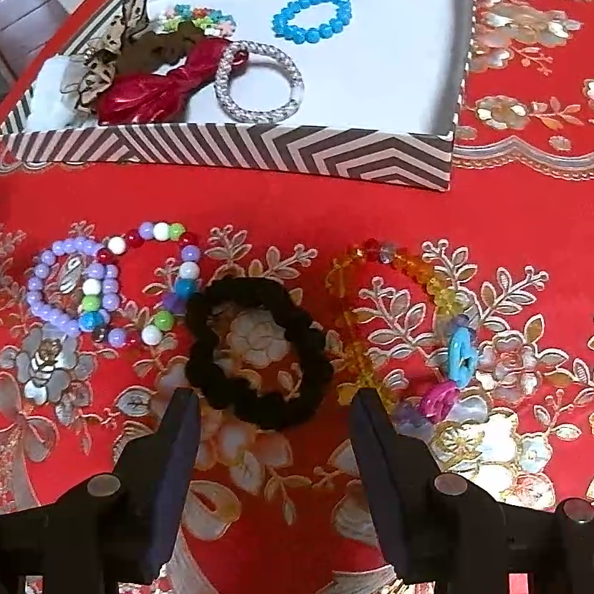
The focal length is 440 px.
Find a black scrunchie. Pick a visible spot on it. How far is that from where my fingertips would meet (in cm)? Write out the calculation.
Where the fingertips would meet: pixel (271, 410), depth ~ 12.9 cm
Black scrunchie: pixel (269, 412), depth ~ 16.6 cm
Ahead = object depth - fingertip depth = 16.6 - 12.9 = 3.7 cm
Right of the fingertips ~ -0.1 cm
Down from the fingertips ~ 1.1 cm
Straight-line distance = sqrt(ahead**2 + right**2 + down**2) = sqrt(3.7**2 + (-0.1)**2 + 1.1**2) = 3.9 cm
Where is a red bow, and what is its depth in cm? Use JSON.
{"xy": [137, 98], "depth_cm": 25.3}
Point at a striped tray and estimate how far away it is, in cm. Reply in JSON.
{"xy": [415, 160], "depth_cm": 17.4}
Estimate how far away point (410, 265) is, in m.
0.175
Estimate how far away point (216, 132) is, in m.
0.204
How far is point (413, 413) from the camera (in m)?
0.155
